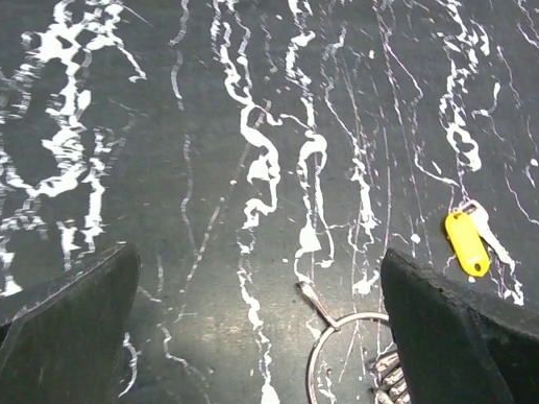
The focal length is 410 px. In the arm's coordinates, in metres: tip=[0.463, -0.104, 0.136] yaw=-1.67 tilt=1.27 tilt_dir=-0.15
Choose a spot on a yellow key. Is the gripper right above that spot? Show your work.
Yellow key: pixel (463, 234)
Where the gripper would land: (228, 304)
Offset right in the image ≈ 0.167 m
Offset up in the image ≈ 0.054 m
Image right, in the arm's axes = (cos(yaw), sin(yaw)) = (cos(-1.67), sin(-1.67)) = (-0.099, -0.995)
Image up, in the arm's axes = (-sin(yaw), cos(yaw)) = (0.995, -0.099)
Move = offset right * image right + offset up * image up = 0.167 * (-0.099, -0.995) + 0.054 * (0.995, -0.099) = (0.037, -0.172) m
Goal = tip + move = (0.463, -0.104) + (0.037, -0.172) = (0.500, -0.276) m
Distance to move = sqrt(0.037^2 + (-0.172)^2) = 0.176 m
Lined up (within 0.02 m)? 0.176 >= 0.02, so no
